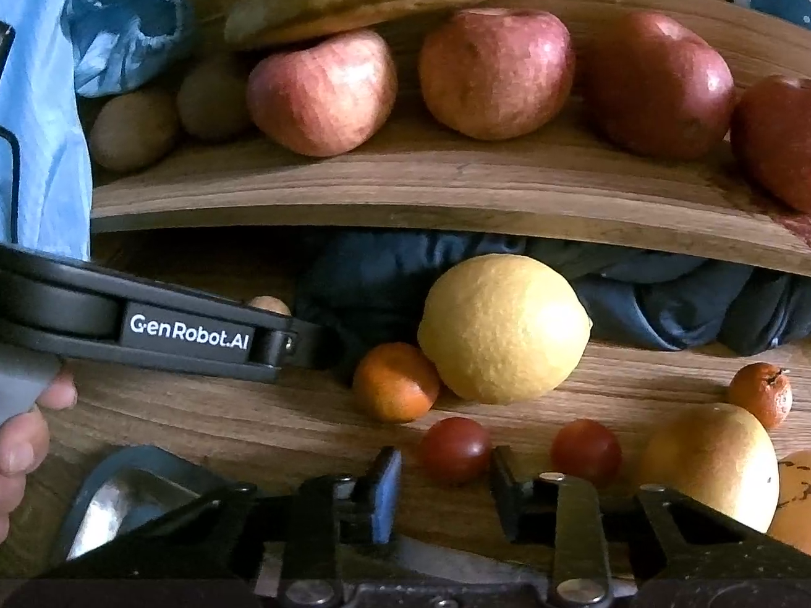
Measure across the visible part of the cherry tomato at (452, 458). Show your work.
Physical size ≈ 2.4 cm
Edge pixels: (447, 483), (462, 417)
Size in the image = √((462 - 447)² + (483 - 417)²) = 68 px
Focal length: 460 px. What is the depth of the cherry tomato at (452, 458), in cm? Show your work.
Distance from the camera = focal length × physical size / size in the image = 460 × 2.4 / 68 = 16.2 cm
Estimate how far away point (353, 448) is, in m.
0.179
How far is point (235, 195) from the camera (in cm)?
18.3
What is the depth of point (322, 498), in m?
0.083
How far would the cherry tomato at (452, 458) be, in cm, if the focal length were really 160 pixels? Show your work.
Distance from the camera = focal length × physical size / size in the image = 160 × 2.4 / 68 = 5.6 cm
